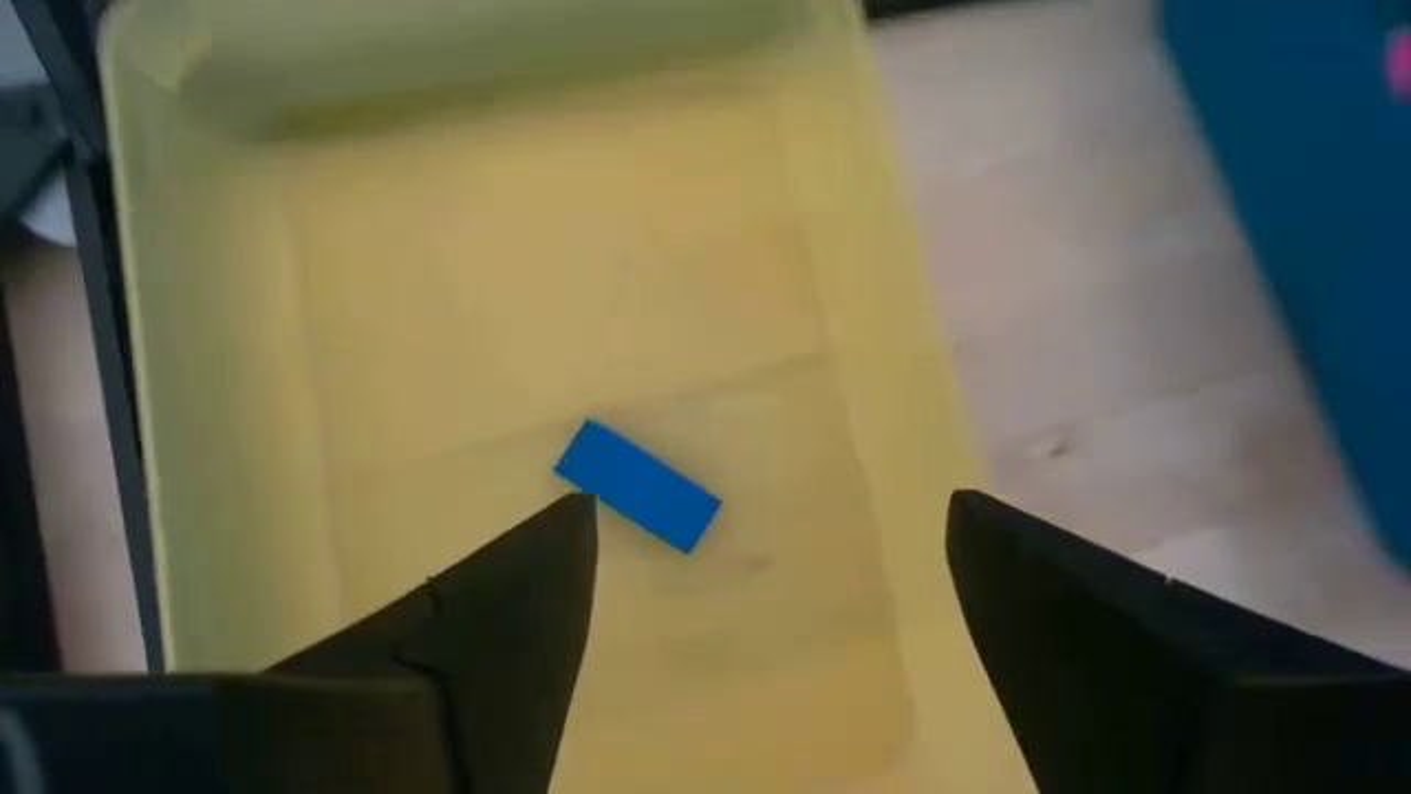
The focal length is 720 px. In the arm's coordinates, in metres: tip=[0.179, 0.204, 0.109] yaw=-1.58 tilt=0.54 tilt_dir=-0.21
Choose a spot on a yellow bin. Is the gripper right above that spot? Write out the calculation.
Yellow bin: at (512, 217)
Spot straight below the gripper: (701, 532)
Error right in the image ~ -0.062 m
Error up in the image ~ 0.103 m
Image right, in the arm's axes = (cos(yaw), sin(yaw)) = (cos(-1.58), sin(-1.58)) = (-0.009, -1.000)
Image up, in the arm's axes = (-sin(yaw), cos(yaw)) = (1.000, -0.009)
Move = error right * image right + error up * image up = -0.062 * (-0.009, -1.000) + 0.103 * (1.000, -0.009) = (0.104, 0.061) m
New position = tip + move = (0.179, 0.204) + (0.104, 0.061) = (0.283, 0.265) m
Length of the move = sqrt(0.104**2 + 0.061**2) = 0.121 m
Lined up (within 0.02 m)? 0.121 >= 0.02, so no
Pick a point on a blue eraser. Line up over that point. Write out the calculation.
Blue eraser: at (609, 466)
Spot straight below the gripper: (701, 532)
Error right in the image ~ -0.028 m
Error up in the image ~ 0.021 m
Image right, in the arm's axes = (cos(yaw), sin(yaw)) = (cos(-1.58), sin(-1.58)) = (-0.009, -1.000)
Image up, in the arm's axes = (-sin(yaw), cos(yaw)) = (1.000, -0.009)
Move = error right * image right + error up * image up = -0.028 * (-0.009, -1.000) + 0.021 * (1.000, -0.009) = (0.021, 0.028) m
New position = tip + move = (0.179, 0.204) + (0.021, 0.028) = (0.200, 0.232) m
Length of the move = sqrt(0.021**2 + 0.028**2) = 0.035 m
Already lined up (within 0.02 m)? 0.035 >= 0.02, so no
